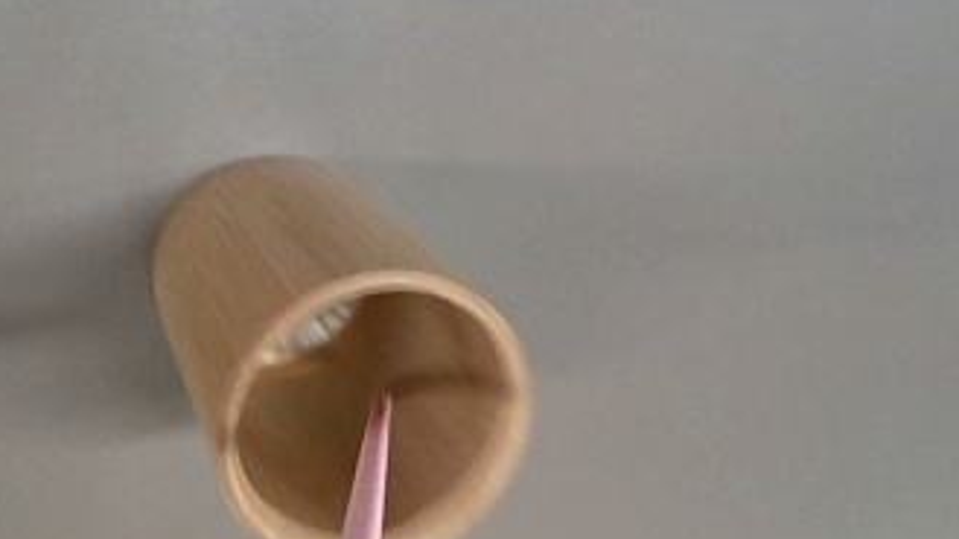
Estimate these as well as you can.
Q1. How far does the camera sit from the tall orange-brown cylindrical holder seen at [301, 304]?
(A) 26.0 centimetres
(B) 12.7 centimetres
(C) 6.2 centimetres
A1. (A)

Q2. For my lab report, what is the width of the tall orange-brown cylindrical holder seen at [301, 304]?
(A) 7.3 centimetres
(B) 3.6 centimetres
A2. (A)

